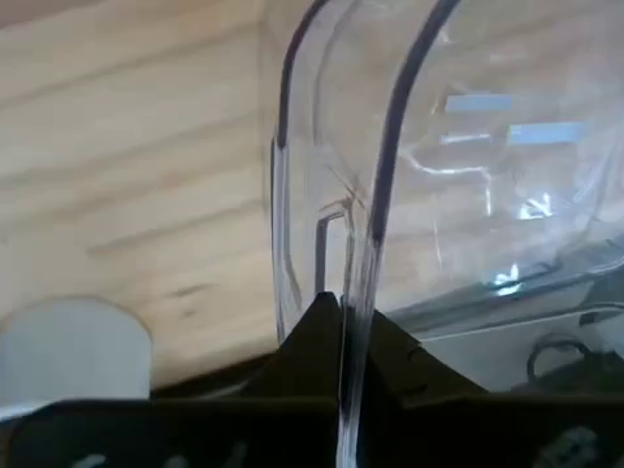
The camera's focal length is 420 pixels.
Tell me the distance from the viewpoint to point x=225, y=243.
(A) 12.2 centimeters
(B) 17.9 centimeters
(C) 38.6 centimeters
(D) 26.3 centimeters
(D) 26.3 centimeters
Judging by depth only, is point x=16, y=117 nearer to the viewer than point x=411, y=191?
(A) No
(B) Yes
(B) Yes
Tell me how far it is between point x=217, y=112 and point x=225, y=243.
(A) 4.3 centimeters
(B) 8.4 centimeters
(B) 8.4 centimeters
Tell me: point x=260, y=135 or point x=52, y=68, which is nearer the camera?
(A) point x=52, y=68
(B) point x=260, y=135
(A) point x=52, y=68
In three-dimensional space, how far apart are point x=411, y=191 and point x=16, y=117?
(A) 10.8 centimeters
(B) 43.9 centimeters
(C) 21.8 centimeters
(C) 21.8 centimeters
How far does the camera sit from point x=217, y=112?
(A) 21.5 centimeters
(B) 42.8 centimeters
(A) 21.5 centimeters
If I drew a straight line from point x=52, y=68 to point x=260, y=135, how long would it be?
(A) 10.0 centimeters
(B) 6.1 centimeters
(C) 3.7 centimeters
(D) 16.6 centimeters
(A) 10.0 centimeters
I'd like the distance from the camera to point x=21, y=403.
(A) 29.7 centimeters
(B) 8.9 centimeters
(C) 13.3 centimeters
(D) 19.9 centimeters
(D) 19.9 centimeters
